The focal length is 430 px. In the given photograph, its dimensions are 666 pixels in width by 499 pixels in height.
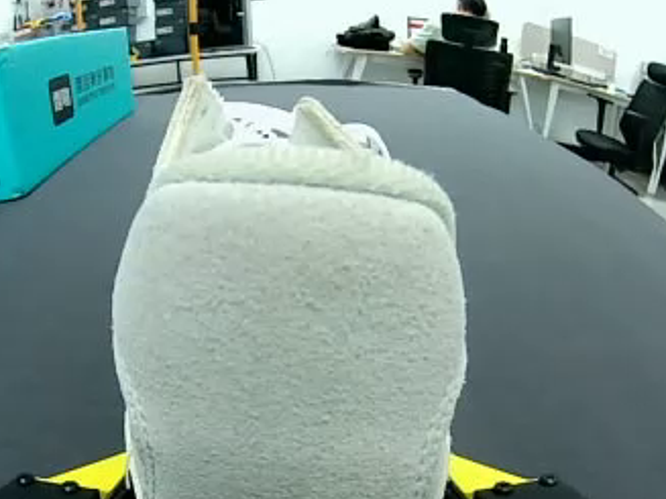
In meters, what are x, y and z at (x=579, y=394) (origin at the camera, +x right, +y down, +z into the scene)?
(0.119, 0.065, 0.173)

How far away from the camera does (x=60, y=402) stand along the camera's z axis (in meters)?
0.150

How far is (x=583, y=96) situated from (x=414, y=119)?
338.1cm

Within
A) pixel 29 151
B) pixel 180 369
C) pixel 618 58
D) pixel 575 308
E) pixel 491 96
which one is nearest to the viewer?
pixel 180 369

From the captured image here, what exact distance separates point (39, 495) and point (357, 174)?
0.079 m

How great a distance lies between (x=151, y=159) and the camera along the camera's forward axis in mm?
431

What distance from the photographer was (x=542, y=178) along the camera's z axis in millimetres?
443

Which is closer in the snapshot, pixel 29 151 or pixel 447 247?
pixel 447 247

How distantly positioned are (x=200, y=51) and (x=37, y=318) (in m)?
2.575

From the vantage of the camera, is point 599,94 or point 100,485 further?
point 599,94

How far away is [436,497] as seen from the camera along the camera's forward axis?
0.067 m

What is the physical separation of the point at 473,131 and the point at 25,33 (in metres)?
3.497

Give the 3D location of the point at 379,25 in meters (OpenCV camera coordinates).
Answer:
(0.365, -1.612, 2.788)

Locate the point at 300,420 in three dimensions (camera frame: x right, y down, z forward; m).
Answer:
(-0.004, 0.024, 0.058)

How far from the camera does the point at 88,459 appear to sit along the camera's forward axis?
0.422 ft

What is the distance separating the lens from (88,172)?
1.316 feet

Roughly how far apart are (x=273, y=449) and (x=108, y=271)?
22.5cm

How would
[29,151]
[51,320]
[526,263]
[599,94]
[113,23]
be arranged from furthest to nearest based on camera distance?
[599,94] → [113,23] → [29,151] → [526,263] → [51,320]

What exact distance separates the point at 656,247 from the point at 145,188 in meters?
0.478

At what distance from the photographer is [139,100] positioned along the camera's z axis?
77.4cm

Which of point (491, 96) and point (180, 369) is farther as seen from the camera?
point (491, 96)

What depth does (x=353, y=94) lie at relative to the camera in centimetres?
79.1

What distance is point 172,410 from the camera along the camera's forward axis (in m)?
0.057
